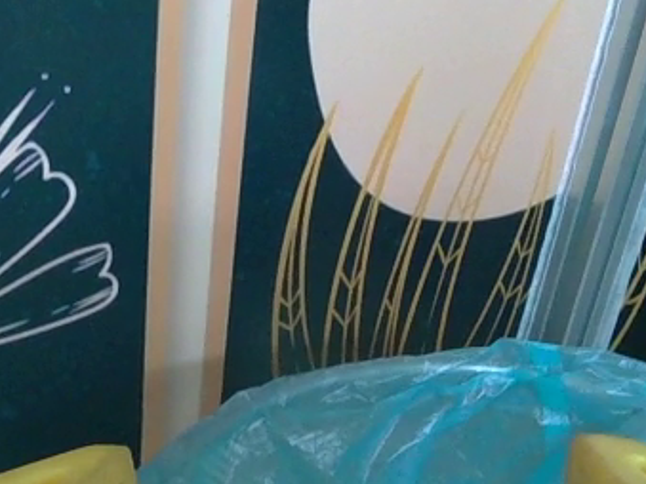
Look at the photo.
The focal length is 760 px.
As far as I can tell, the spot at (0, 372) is 34.3 centimeters from the camera.
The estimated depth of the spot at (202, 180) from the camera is 34.4 centimeters.
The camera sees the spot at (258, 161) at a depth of 35.4 centimeters.
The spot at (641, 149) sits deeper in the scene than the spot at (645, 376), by 14.8 centimeters.
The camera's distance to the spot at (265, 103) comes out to 34.1 centimeters.
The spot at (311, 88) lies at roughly 34.9 centimeters from the camera.
